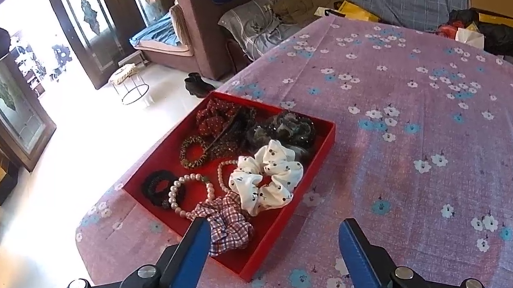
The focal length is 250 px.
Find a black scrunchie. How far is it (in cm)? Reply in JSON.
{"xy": [149, 188], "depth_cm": 34.9}
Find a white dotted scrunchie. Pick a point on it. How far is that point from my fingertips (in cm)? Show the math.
Where the fingertips would meet: pixel (276, 225), depth: about 12.9 cm
White dotted scrunchie: pixel (275, 160), depth: about 29.1 cm
Forward = object depth - fingertip depth = 29.1 - 12.9 = 16.2 cm
Right of the fingertips: about -0.1 cm
Down from the fingertips: about -3.1 cm
Distance = sqrt(forward^2 + right^2 + down^2) = sqrt(16.2^2 + (-0.1)^2 + (-3.1)^2) = 16.5 cm
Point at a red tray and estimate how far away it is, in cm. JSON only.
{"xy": [270, 232], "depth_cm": 26.3}
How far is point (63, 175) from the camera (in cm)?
172.2
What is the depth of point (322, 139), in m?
0.368
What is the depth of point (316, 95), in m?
0.452
